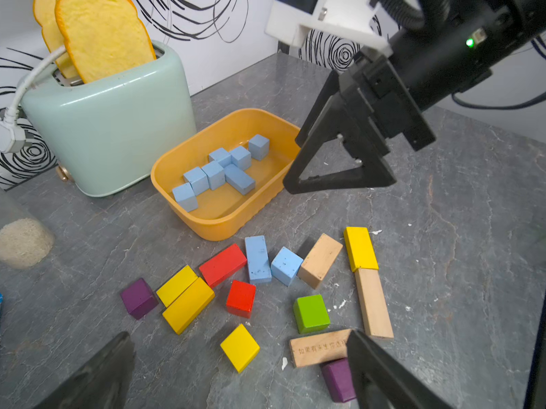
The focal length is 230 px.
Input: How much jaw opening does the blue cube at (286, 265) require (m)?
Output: 0.032 m
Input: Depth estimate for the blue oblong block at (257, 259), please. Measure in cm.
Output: 30.8 cm
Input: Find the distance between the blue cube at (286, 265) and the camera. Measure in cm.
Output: 28.6 cm
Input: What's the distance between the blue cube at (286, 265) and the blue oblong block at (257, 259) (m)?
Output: 0.041 m
